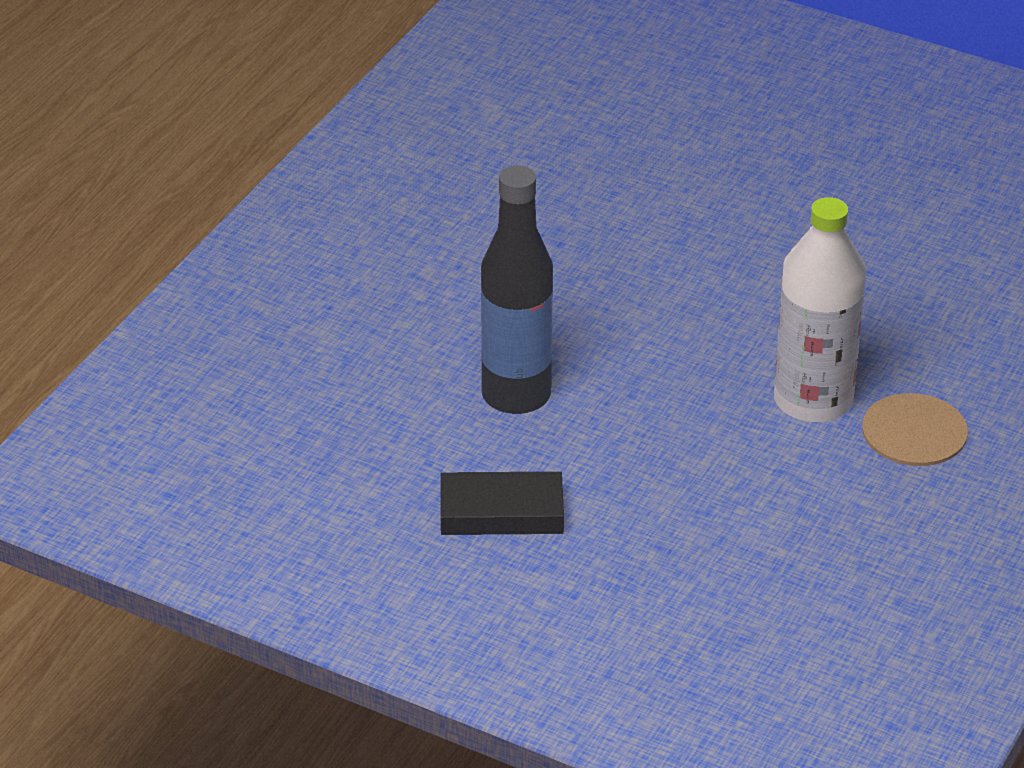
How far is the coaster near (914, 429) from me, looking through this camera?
8.9 ft

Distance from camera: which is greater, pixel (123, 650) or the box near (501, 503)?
Pixel (123, 650)

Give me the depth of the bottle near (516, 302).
8.7 ft

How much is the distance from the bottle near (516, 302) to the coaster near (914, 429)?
1.2 ft

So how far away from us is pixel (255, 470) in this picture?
8.7 ft

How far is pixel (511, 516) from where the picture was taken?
8.5 ft

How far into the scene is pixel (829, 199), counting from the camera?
8.6 ft

